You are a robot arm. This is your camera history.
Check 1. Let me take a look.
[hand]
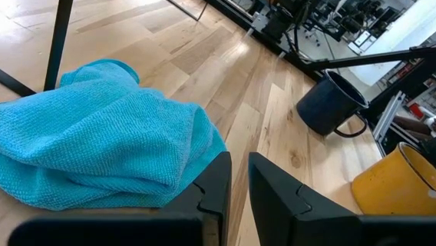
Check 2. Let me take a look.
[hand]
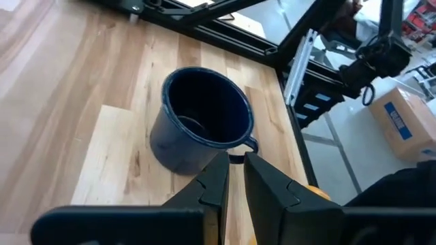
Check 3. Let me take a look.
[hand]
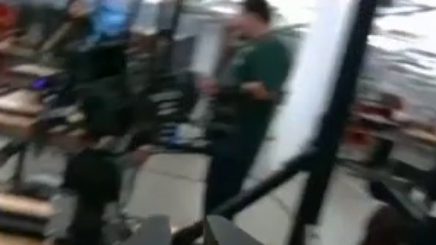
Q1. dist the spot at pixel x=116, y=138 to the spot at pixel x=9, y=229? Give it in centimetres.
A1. 28.4 centimeters

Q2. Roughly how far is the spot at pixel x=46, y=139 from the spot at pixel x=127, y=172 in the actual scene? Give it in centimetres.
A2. 106.4 centimeters

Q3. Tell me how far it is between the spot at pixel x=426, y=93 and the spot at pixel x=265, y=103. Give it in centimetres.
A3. 337.9 centimeters

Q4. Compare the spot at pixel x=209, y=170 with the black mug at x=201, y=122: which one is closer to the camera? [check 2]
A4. the spot at pixel x=209, y=170

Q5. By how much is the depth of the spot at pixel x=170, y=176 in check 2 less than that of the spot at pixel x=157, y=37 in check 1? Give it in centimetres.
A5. 13.9 centimeters

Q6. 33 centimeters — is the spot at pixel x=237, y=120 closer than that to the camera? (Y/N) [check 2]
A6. Y

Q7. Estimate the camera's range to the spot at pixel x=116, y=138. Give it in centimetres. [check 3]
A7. 61.6 centimeters

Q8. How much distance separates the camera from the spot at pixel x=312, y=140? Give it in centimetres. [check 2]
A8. 195.3 centimeters

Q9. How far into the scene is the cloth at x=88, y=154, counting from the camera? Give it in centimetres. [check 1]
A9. 15.9 centimeters

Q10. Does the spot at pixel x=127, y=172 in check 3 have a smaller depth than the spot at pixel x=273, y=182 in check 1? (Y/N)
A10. N

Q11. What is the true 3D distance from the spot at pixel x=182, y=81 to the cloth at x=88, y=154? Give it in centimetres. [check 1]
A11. 21.1 centimeters

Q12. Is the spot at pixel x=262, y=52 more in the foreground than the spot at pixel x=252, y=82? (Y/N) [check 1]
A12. N

